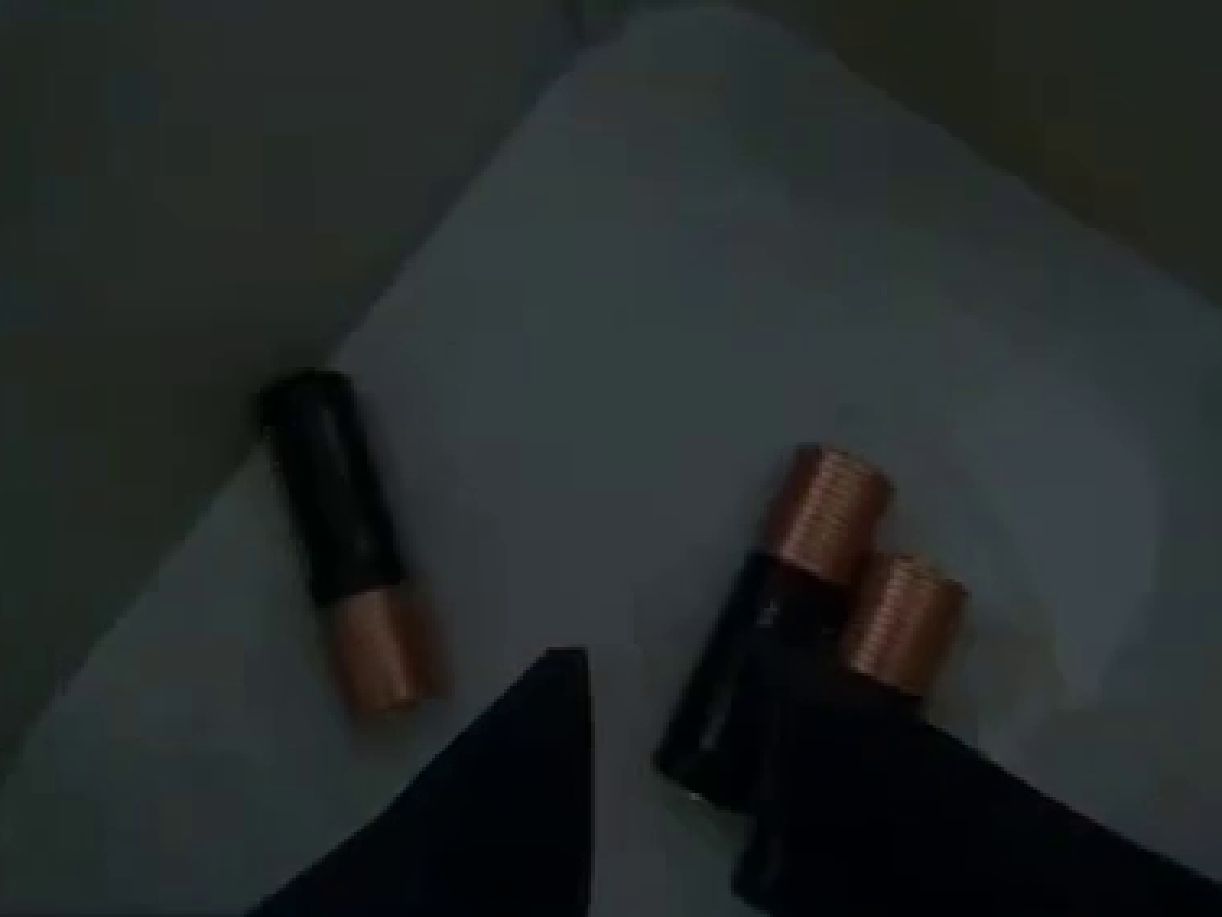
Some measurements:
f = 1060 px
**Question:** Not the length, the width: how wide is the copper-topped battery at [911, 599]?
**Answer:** Around 1.3 centimetres across.

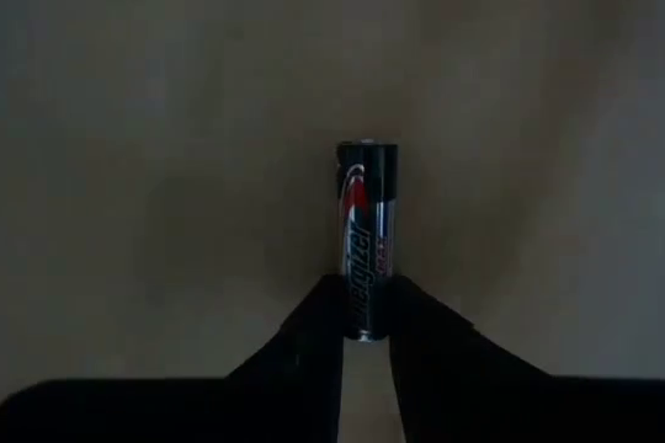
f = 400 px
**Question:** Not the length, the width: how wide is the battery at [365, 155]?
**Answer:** Around 1.3 centimetres across.

